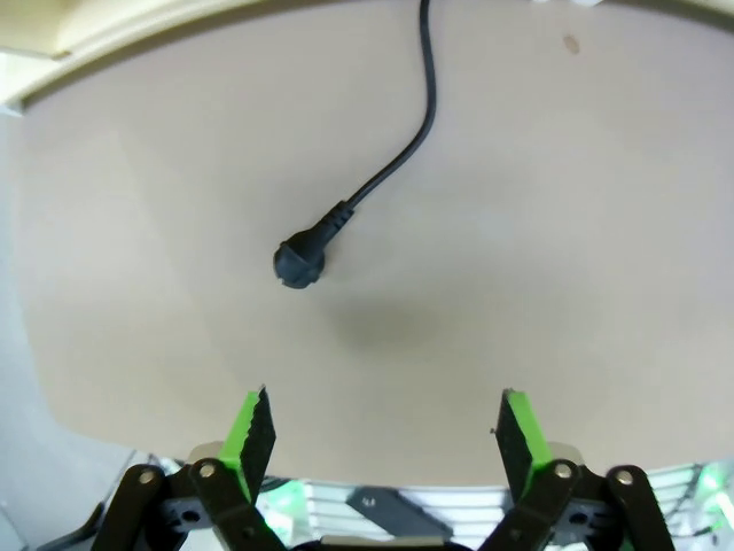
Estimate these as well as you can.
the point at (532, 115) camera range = 25.8 cm.
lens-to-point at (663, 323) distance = 26.9 cm.
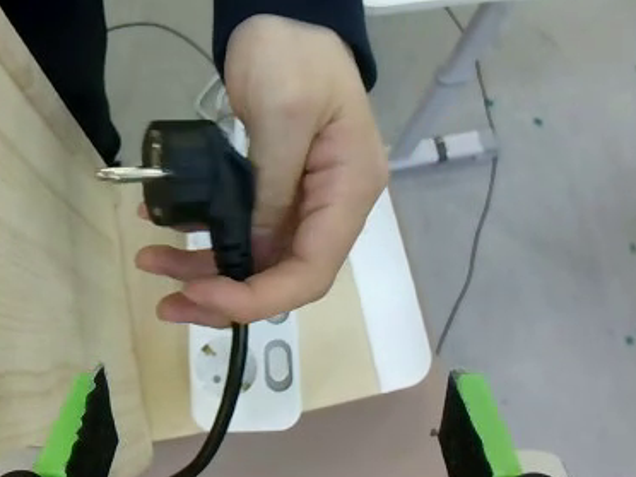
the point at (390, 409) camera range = 47.1 cm.
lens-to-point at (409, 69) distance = 157.6 cm.
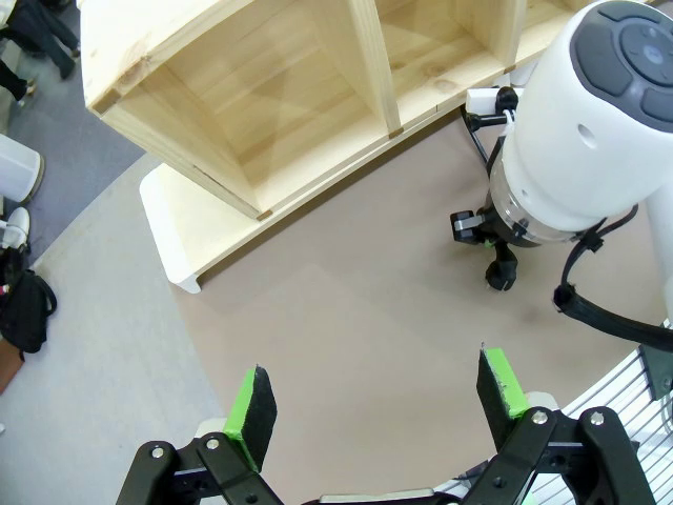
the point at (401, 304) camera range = 46.7 cm.
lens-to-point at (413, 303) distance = 46.3 cm.
